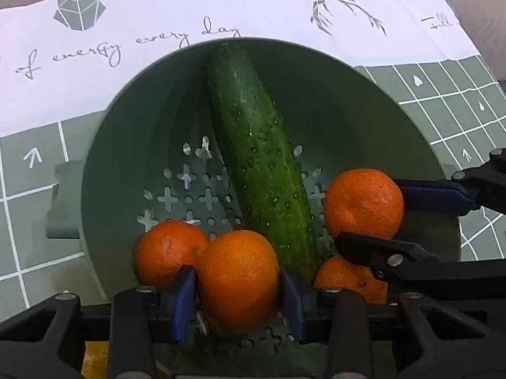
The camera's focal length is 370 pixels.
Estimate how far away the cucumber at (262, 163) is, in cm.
19.6
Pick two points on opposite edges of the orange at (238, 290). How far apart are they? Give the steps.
Actual size ≈ 4.2 cm
Endpoints: (235, 230), (241, 332)
Size in pixels = √((241 - 235)² + (332 - 230)²) = 102 px
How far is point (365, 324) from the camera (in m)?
0.082
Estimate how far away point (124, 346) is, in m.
0.073
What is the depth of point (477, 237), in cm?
29.7
